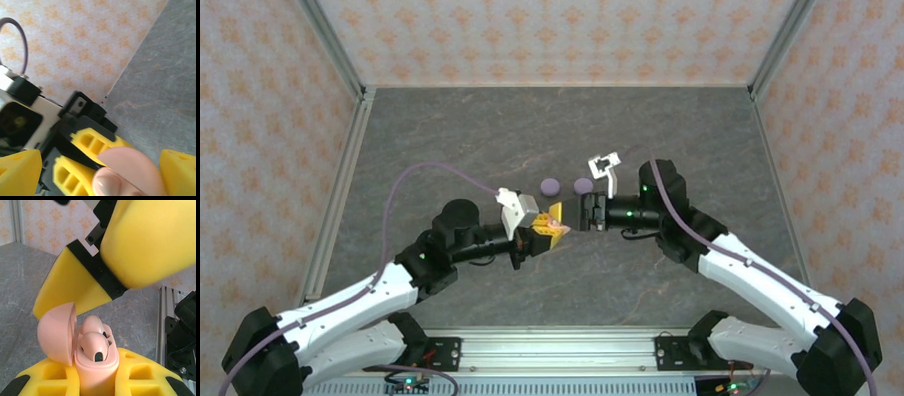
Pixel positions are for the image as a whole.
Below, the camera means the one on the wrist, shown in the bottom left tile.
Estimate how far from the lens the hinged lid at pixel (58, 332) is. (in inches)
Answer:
Roughly 2.5 inches from the viewpoint.
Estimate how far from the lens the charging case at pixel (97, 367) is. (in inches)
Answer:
Roughly 2.5 inches from the viewpoint.
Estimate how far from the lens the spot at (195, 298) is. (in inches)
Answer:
Roughly 14.0 inches from the viewpoint.
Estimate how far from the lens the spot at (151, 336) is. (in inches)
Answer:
Roughly 17.3 inches from the viewpoint.
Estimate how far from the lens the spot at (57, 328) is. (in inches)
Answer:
Roughly 2.6 inches from the viewpoint.
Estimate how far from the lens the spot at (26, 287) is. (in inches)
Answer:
Roughly 19.6 inches from the viewpoint.
